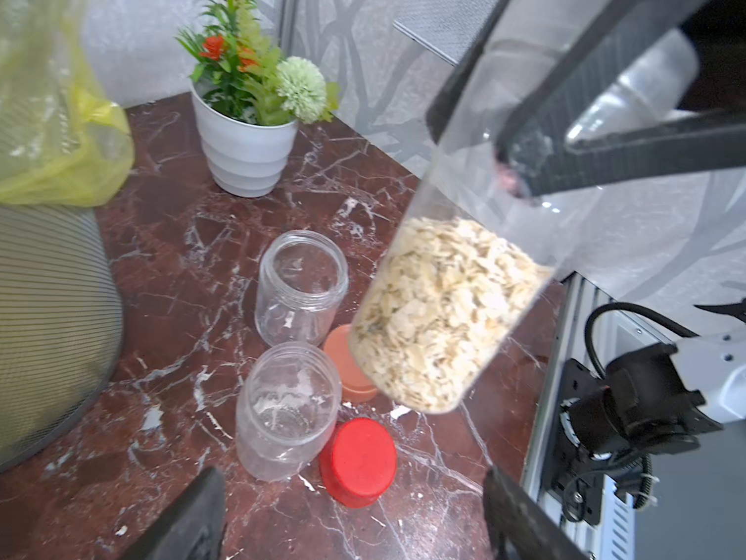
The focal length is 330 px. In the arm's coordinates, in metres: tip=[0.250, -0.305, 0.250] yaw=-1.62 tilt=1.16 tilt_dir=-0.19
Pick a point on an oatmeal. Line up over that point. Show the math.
Oatmeal: at (440, 313)
Spot straight below the gripper: (270, 546)
Gap right in the picture ≈ 0.021 m
Gap up in the picture ≈ 0.044 m
Picture right, in the arm's axes = (cos(yaw), sin(yaw)) = (cos(-1.62), sin(-1.62)) = (-0.049, -0.999)
Picture up, in the arm's axes = (-sin(yaw), cos(yaw)) = (0.999, -0.049)
Move = gap right * picture right + gap up * picture up = 0.021 * (-0.049, -0.999) + 0.044 * (0.999, -0.049) = (0.043, -0.023) m
Goal = tip + move = (0.250, -0.305) + (0.043, -0.023) = (0.293, -0.328) m
Distance to move = sqrt(0.043^2 + (-0.023)^2) = 0.049 m
Lined up already (within 0.02 m)? 0.049 >= 0.02, so no
